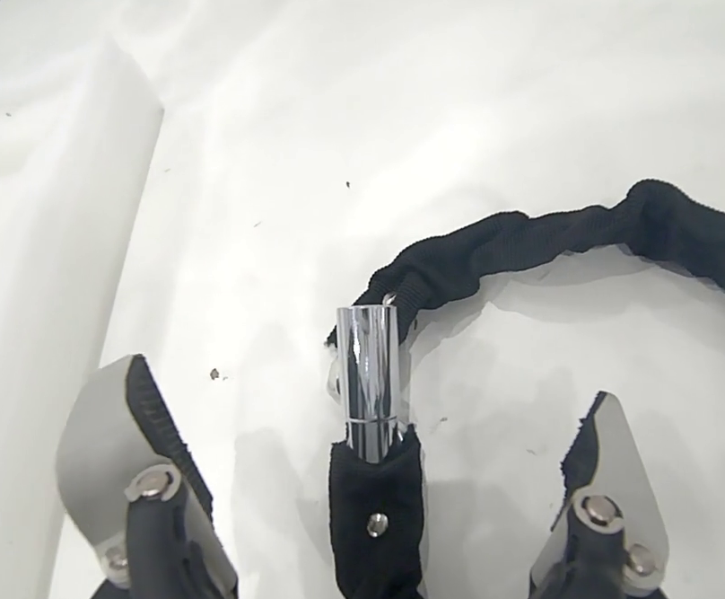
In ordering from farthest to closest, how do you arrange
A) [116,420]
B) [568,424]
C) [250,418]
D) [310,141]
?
[310,141], [250,418], [568,424], [116,420]

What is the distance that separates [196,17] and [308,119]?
0.155 metres

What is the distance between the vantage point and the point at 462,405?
14.5 centimetres

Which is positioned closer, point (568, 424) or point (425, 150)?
point (568, 424)

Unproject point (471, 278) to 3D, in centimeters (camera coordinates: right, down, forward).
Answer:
(3.9, -0.7, 15.7)

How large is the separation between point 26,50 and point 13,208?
0.257m

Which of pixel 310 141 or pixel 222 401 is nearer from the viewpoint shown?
pixel 222 401

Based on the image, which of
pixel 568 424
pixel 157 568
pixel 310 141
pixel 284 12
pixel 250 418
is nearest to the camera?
pixel 157 568

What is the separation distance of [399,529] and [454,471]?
0.091 ft

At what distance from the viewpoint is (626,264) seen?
0.507 ft

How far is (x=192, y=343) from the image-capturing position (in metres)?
0.189

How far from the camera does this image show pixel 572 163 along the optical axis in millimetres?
182

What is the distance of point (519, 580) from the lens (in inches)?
4.47

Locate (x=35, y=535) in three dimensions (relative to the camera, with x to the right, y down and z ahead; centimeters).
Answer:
(-13.3, 9.4, 15.9)

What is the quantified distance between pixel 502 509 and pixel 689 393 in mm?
70

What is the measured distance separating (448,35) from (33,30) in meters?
0.379

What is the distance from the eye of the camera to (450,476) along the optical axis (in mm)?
134

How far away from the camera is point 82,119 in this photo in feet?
0.758

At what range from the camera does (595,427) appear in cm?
10.3

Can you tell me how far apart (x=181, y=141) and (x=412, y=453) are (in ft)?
0.735

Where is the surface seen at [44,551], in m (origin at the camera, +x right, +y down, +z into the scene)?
(-0.130, 0.100, 0.158)

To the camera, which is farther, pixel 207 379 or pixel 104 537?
pixel 207 379

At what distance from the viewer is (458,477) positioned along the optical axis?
5.24 inches
